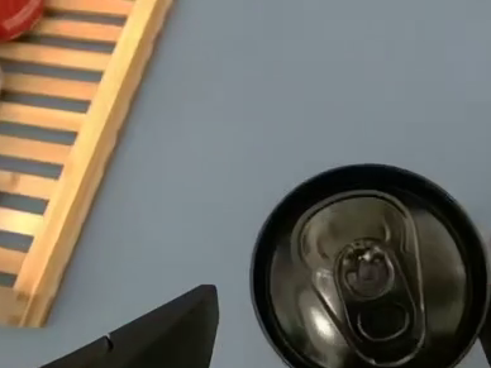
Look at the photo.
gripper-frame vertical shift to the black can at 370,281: Up by 0.010 m
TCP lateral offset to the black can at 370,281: Right by 0.005 m
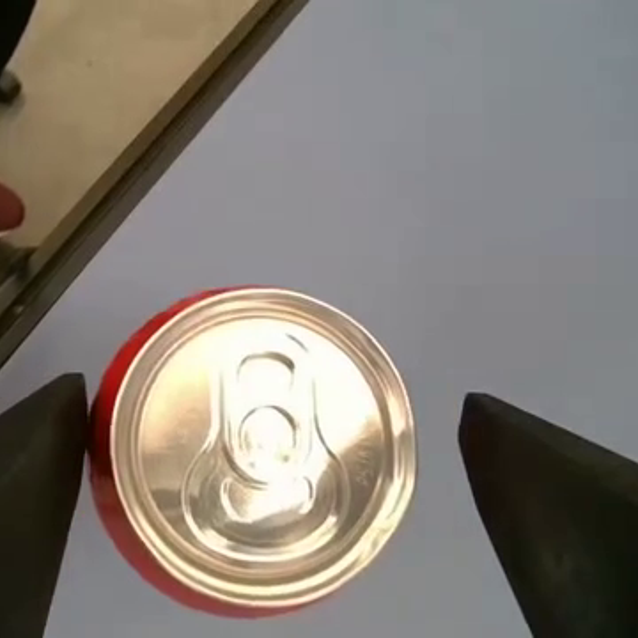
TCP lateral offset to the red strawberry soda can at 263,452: Left by 0.006 m
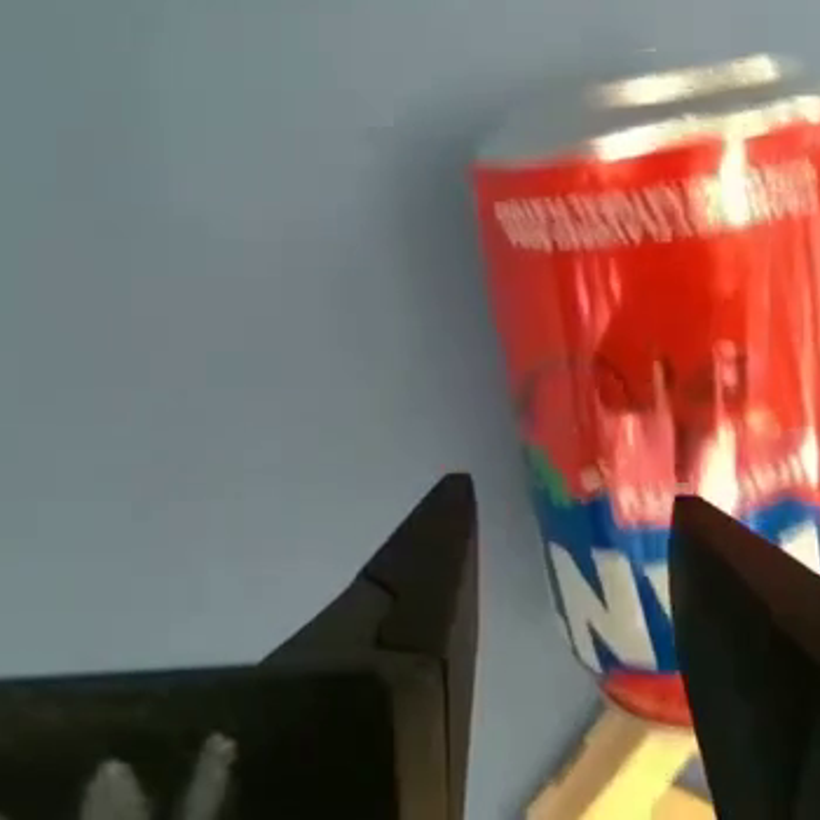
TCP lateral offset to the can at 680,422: Right by 0.017 m
